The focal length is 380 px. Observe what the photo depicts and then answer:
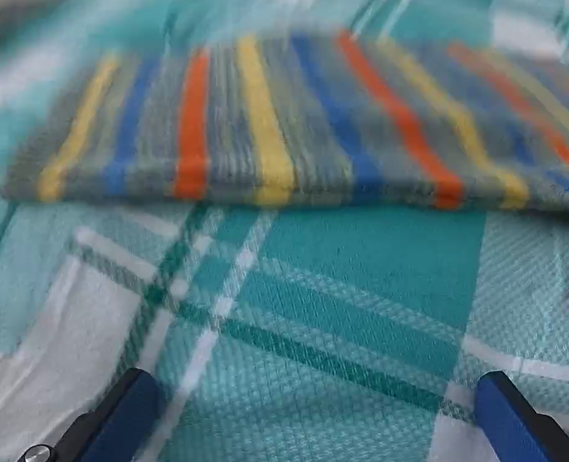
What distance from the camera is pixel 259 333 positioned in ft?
0.34

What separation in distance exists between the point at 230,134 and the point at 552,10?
0.41m

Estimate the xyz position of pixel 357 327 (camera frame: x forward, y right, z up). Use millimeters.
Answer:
(105, 21, -28)

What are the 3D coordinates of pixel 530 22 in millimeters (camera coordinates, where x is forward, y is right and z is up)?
(264, 229, 210)

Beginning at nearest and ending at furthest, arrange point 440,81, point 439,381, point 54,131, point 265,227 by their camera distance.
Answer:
1. point 439,381
2. point 265,227
3. point 54,131
4. point 440,81

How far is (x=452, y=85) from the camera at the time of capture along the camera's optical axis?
0.17 metres

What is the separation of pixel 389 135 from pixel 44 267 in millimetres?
140

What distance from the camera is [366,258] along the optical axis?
0.387ft

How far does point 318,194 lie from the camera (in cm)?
12.8

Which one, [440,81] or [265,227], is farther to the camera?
[440,81]

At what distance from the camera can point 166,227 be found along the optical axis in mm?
123

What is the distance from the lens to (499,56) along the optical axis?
0.670 ft

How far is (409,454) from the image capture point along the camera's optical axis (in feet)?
0.27

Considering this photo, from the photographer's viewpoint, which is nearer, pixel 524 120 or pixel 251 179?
pixel 251 179

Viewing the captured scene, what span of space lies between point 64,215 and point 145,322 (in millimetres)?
57

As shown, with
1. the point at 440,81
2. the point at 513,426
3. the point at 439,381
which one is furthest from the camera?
the point at 440,81

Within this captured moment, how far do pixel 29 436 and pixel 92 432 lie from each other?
0.04 meters

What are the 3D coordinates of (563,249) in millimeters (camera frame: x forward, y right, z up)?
(117, 109, -5)

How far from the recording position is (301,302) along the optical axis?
0.11 meters

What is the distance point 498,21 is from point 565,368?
0.971ft

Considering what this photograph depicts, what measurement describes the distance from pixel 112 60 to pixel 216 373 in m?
0.18

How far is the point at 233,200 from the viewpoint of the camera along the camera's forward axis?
12.9cm

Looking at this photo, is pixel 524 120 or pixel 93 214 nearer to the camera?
pixel 93 214
